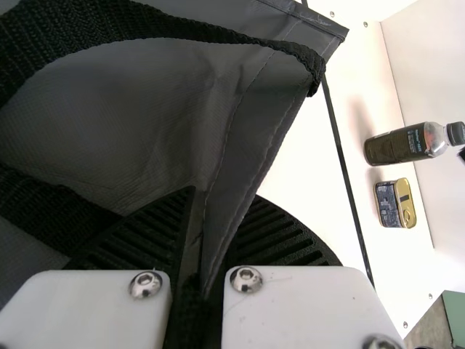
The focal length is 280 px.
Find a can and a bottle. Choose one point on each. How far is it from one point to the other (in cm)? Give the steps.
Can: at (394, 201), depth ≈ 54.8 cm
Bottle: at (422, 141), depth ≈ 49.2 cm
Gap in the image plane ≈ 11.3 cm
Depth gap = 54.8 - 49.2 = 5.6 cm
Distance = √(gap in the image plane² + depth gap²) = √(11.3² + 5.6²) = 12.6 cm
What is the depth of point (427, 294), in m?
0.646
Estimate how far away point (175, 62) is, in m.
0.207
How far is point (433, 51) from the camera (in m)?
0.639
